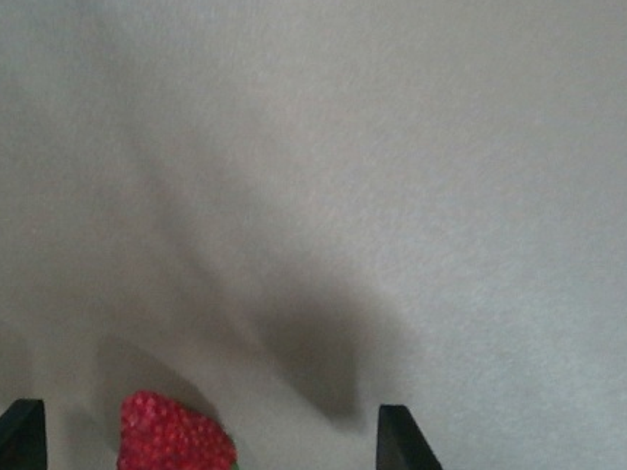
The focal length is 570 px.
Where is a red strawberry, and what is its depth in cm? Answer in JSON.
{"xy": [177, 460], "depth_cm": 14.3}
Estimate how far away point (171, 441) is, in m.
0.144
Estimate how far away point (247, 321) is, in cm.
15.5
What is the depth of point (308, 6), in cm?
14.5
